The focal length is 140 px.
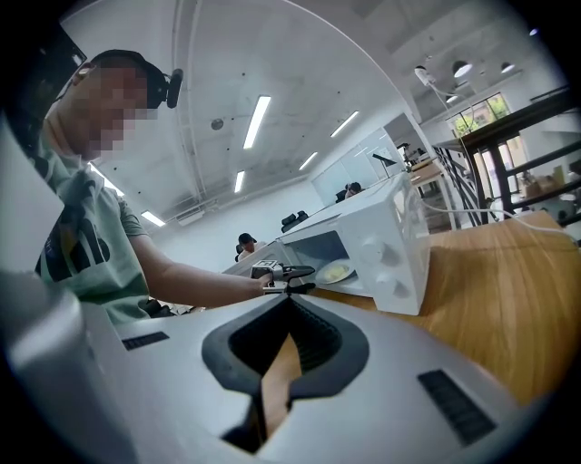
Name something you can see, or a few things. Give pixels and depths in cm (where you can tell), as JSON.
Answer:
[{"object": "microwave", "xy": [381, 246], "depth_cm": 19.5}, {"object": "table", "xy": [508, 309]}, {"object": "plate", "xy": [338, 271], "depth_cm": 46.3}]

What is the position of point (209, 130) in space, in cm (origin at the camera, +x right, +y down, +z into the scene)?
(-180.4, -223.6, 231.6)

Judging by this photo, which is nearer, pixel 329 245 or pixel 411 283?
pixel 411 283

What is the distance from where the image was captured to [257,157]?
4549 millimetres

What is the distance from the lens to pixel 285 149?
5056mm

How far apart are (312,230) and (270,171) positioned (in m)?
6.155

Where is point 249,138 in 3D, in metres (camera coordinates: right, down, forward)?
(-0.816, -1.803, 2.265)

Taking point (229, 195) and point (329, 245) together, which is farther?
point (229, 195)

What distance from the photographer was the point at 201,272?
0.334 m

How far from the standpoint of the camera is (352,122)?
4009 millimetres

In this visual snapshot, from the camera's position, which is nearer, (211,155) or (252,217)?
(211,155)

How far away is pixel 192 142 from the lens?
2.127 meters

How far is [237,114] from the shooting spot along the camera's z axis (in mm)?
2346

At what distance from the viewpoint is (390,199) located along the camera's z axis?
0.176 meters

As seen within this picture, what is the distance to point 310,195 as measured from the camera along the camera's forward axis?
686.2 cm

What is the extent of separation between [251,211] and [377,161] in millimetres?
5249

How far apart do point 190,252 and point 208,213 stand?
1.653 metres

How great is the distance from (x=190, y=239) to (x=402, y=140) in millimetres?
8338
